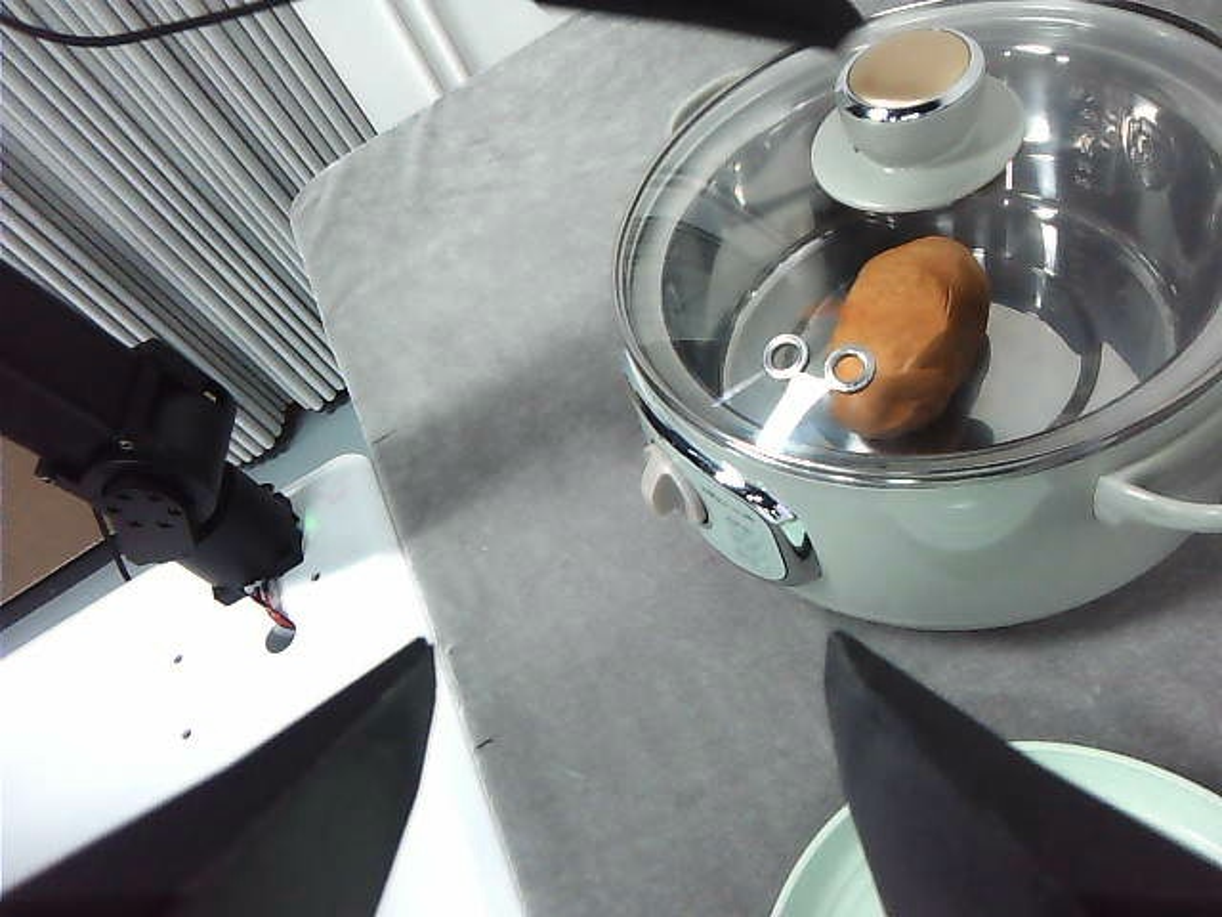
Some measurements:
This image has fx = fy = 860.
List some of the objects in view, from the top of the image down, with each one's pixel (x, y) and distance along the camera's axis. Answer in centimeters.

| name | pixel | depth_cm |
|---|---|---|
| glass pot lid | [1098, 243] | 37.3 |
| brown bread roll | [921, 306] | 33.8 |
| light green plate | [831, 877] | 32.2 |

